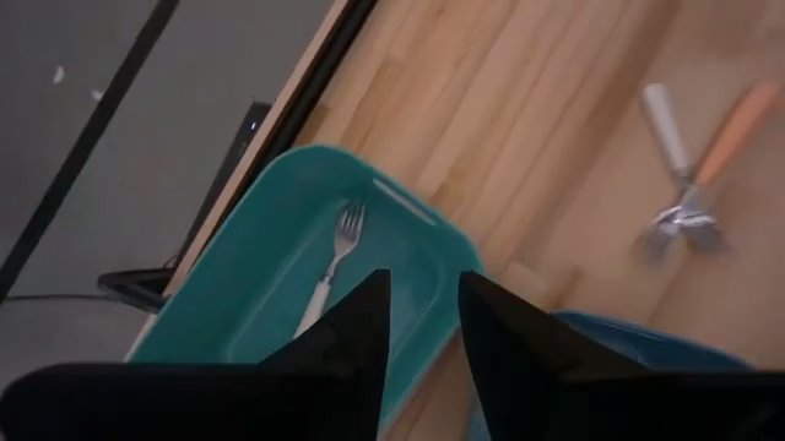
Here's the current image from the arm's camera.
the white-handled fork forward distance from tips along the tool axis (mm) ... 277
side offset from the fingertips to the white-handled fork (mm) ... left: 56
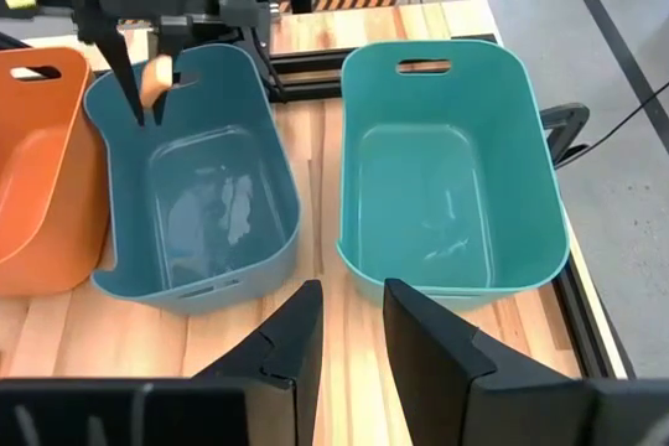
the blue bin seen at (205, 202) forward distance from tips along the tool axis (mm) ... 370
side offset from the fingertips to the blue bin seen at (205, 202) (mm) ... left: 150
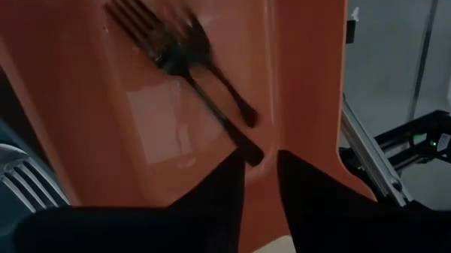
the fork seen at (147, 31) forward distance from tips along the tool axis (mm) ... 103
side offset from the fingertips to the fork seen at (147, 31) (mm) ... left: 84
